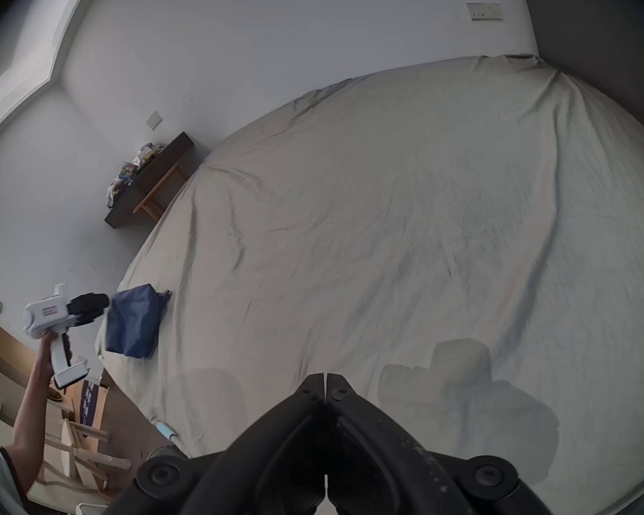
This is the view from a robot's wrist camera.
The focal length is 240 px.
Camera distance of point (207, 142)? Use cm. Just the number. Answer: 149.8
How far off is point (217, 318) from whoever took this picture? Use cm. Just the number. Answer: 34.5
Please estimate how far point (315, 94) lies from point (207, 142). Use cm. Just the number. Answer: 92.6
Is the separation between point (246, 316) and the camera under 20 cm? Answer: No.
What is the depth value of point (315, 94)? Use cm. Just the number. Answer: 105.6
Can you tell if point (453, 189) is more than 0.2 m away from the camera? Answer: Yes.
